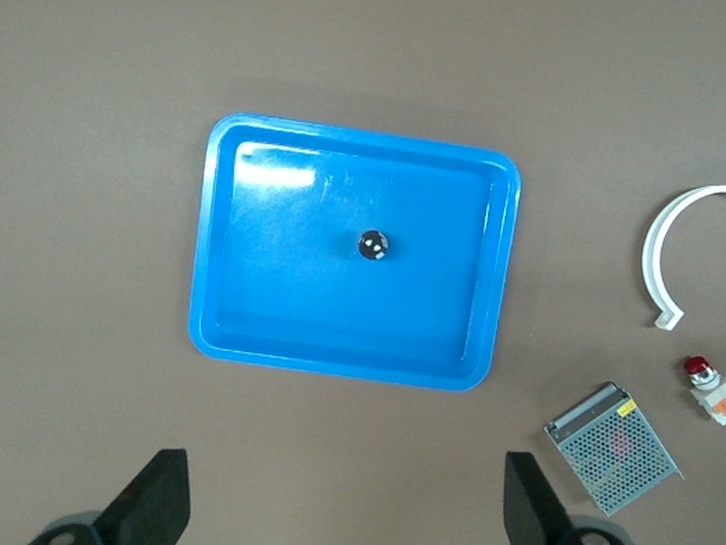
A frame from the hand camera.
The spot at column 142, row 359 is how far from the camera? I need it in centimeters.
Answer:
61.6
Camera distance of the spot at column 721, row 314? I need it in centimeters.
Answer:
61.4
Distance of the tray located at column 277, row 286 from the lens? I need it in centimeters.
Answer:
60.7
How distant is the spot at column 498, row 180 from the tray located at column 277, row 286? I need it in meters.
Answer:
0.269
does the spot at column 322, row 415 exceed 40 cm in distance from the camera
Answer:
Yes
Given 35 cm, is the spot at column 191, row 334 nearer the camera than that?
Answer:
No
